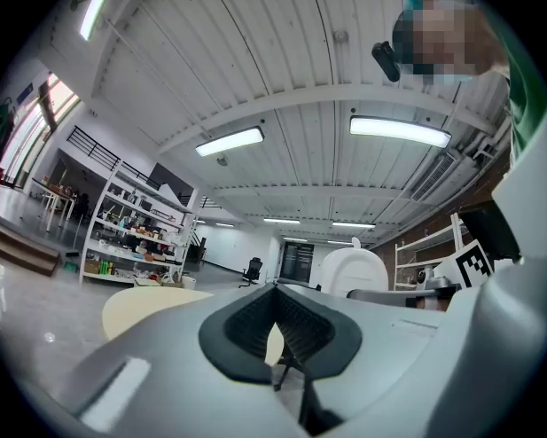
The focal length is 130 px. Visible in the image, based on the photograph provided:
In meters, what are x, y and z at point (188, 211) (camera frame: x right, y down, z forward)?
(-2.060, -0.183, 2.924)

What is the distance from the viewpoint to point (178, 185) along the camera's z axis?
23.244ft

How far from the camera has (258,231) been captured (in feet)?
17.929

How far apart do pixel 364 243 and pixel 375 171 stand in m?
4.336

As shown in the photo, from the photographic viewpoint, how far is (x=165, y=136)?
198.2 centimetres

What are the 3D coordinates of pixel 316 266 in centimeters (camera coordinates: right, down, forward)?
(178.3, 199.3, 530.4)

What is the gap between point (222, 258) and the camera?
18.596ft

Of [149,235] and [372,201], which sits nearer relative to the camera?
[149,235]

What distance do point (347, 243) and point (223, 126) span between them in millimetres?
5684

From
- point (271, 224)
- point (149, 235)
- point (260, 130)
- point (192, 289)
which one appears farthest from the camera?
point (271, 224)

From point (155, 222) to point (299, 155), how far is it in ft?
22.465

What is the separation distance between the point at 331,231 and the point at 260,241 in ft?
9.592

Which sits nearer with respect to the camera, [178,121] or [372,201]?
[178,121]

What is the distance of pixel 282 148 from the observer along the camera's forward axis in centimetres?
205.2

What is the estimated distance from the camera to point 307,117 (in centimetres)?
144.9

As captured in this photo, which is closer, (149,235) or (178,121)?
(178,121)

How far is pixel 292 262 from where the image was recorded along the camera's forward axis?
5.531m

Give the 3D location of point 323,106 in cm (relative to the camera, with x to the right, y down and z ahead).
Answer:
(59.0, -133.2, 126.1)

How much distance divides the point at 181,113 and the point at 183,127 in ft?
1.021

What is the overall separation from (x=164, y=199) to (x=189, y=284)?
1.861 metres

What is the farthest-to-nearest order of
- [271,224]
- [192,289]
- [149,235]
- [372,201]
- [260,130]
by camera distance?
[271,224], [372,201], [192,289], [149,235], [260,130]

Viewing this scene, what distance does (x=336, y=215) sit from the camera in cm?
405.4

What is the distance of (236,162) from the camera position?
263.7cm
